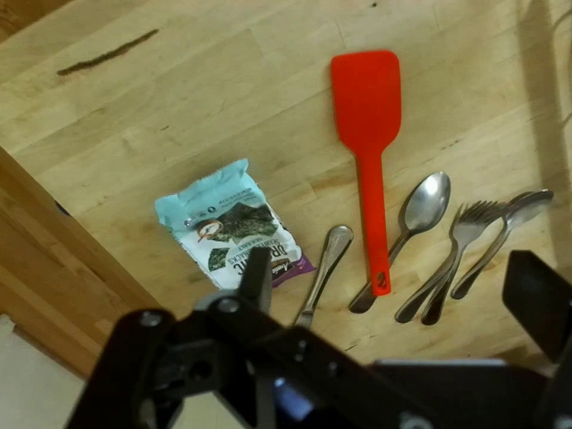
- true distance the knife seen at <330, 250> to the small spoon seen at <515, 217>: 193 mm
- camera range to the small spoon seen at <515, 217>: 439 mm
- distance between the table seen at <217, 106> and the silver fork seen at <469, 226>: 279 mm
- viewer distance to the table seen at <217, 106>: 357 mm
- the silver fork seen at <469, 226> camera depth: 445 mm
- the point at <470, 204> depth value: 437 mm
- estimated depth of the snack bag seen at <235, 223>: 376 mm
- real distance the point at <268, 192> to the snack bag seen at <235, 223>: 49 mm
